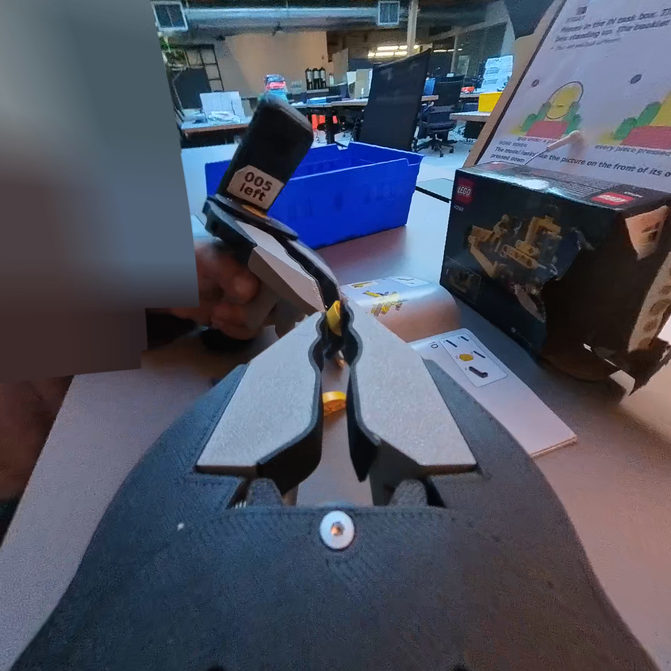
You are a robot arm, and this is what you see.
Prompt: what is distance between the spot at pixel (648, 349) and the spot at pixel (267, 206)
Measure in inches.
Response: roughly 12.3 inches

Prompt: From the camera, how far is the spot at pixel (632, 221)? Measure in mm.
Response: roughly 158 millimeters

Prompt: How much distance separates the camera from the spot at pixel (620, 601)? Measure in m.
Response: roughly 0.129 meters

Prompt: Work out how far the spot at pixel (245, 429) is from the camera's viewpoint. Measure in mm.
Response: roughly 72 millimeters

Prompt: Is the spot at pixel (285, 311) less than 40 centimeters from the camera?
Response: yep

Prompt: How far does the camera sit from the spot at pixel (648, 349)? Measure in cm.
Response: roughly 19.6 centimeters

